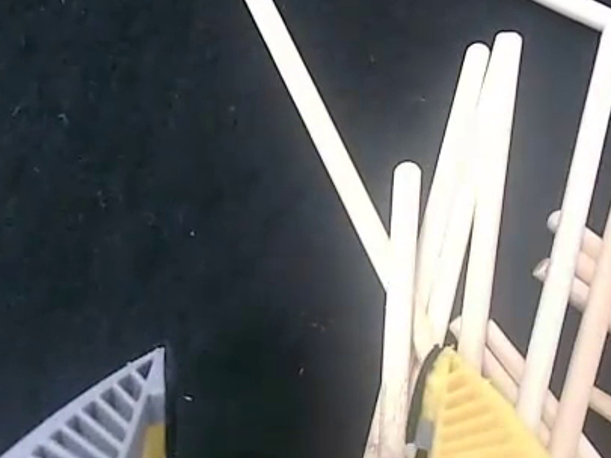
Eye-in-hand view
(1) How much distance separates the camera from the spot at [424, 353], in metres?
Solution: 0.154 metres
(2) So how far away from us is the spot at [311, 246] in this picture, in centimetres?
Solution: 16.1 centimetres
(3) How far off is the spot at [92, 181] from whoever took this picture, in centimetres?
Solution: 15.8 centimetres
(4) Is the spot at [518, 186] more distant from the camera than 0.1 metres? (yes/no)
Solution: yes
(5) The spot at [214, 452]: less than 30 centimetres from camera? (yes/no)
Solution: yes
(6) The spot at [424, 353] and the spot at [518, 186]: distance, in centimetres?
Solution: 4.9 centimetres
